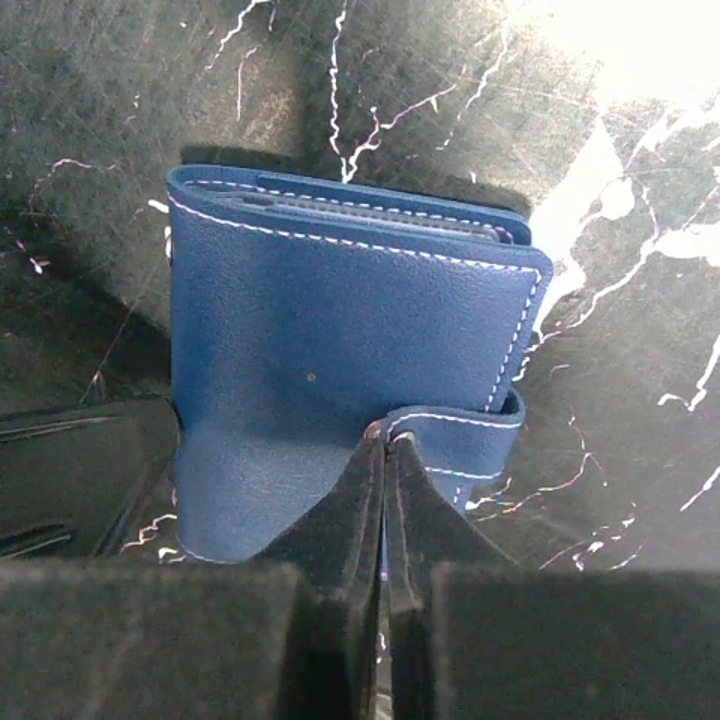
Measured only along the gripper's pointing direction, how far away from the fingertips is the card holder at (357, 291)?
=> I'd say 1.2 cm.
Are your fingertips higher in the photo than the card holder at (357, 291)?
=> No.
